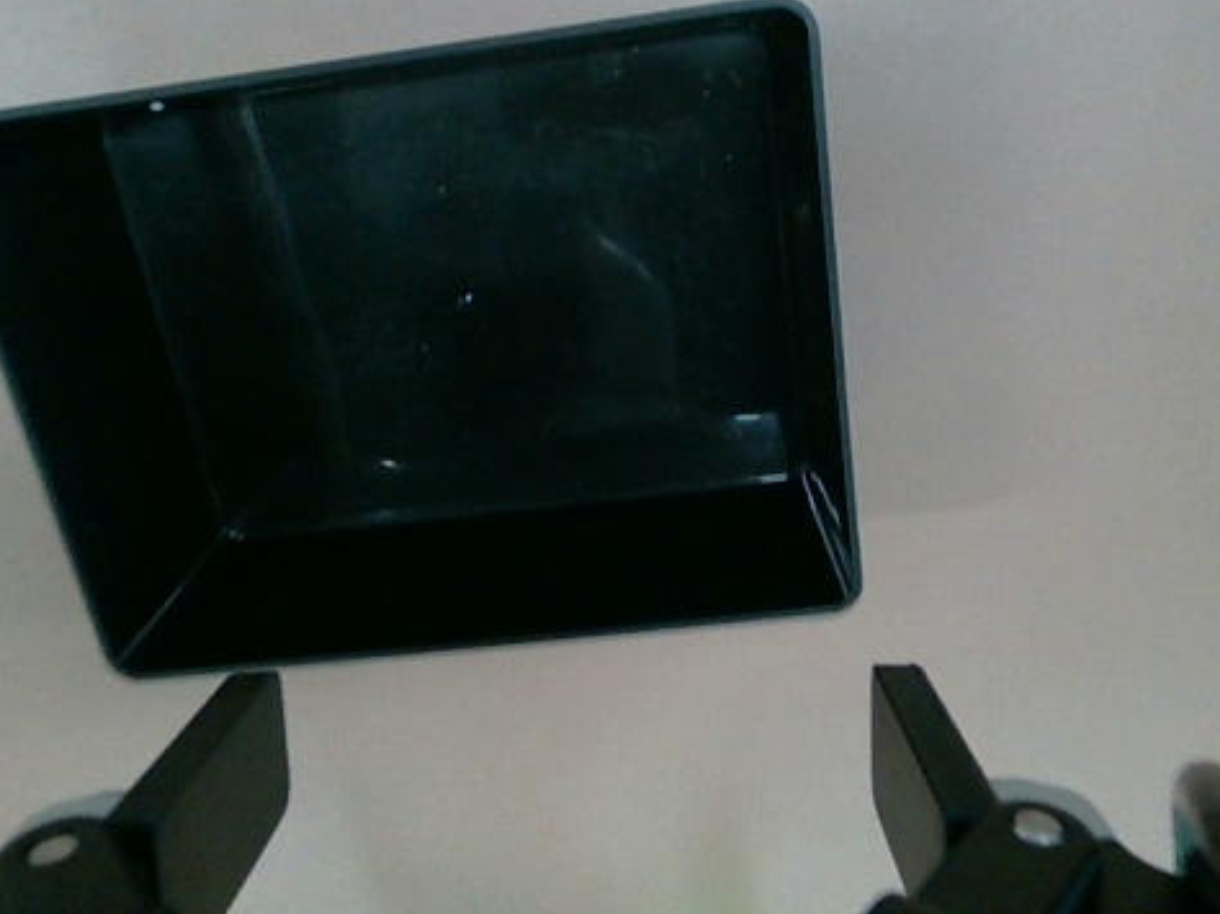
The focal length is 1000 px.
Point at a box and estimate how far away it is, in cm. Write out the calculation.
Location: (832, 446)
Edge pixels: (366, 60), (435, 648)
Span in pixels = √((435 − 366)² + (648 − 60)²) = 592 px
True span ≈ 25.5 cm
Distance = focal length × true span ÷ span in pixels = 1000 × 25.5 ÷ 592 = 43.1 cm
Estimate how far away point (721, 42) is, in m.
0.432
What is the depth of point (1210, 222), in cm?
45.2
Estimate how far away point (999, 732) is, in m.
0.546
